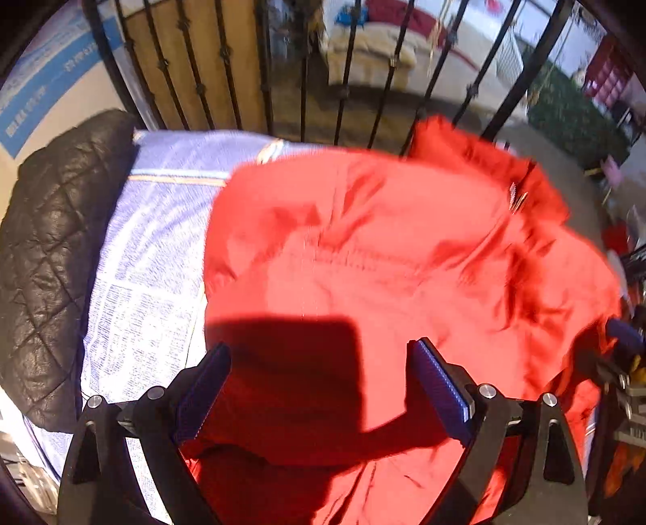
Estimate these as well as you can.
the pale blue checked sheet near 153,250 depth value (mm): 247
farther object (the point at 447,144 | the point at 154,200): point at 154,200
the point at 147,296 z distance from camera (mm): 226
